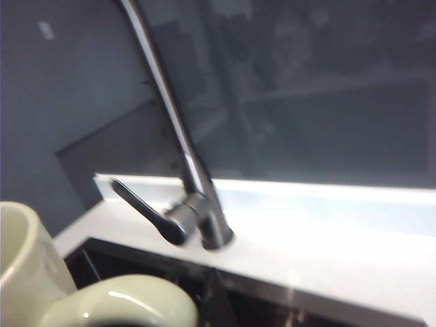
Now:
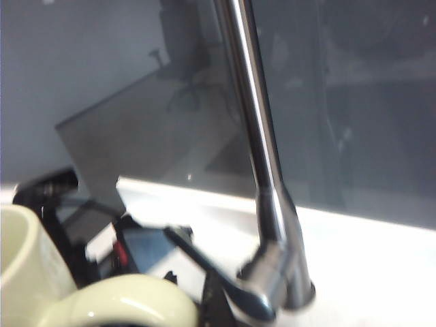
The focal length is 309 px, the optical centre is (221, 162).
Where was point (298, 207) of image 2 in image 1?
[224, 178]
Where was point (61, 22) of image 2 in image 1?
[45, 50]
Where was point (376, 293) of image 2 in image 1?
[274, 232]
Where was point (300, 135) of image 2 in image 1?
[214, 121]
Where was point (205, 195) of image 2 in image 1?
[160, 178]
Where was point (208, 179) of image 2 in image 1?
[161, 164]
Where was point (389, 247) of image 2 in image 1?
[280, 197]
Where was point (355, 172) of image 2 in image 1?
[253, 144]
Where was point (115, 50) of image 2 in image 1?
[85, 68]
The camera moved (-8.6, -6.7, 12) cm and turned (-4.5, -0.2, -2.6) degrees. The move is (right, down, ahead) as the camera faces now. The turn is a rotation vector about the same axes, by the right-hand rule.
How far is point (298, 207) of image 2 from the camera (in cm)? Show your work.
Match in image 1: (224, 178)
Lens distortion: small
With the camera's turn undone = (224, 178) rotated by (4.5, 0.2, 2.6) degrees = (225, 154)
Parallax in x = 225 − 298 = -73 px
Pixels from centre = 225 − 221 = 4 px
Depth = (focal length × move right − pixels from centre × move ahead) ÷ parallax = (309 × (-8.6) − 4 × 12) ÷ (-73) = (-2657.4 − 48) ÷ (-73) = -2705.4 ÷ (-73) = 37.1 cm
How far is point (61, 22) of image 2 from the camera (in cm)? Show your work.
Match in image 1: (45, 50)
Lens distortion: small
With the camera's turn undone = (45, 50) rotated by (4.5, 0.2, 2.6) degrees = (47, 14)
Parallax in x = 47 − 61 = -14 px
Pixels from centre = 47 − 221 = -174 px
Depth = (focal length × move right − pixels from centre × move ahead) ÷ parallax = (309 × (-8.6) − (-174) × 12) ÷ (-14) = (-2657.4 − (-2088)) ÷ (-14) = -569.4 ÷ (-14) = 40.7 cm
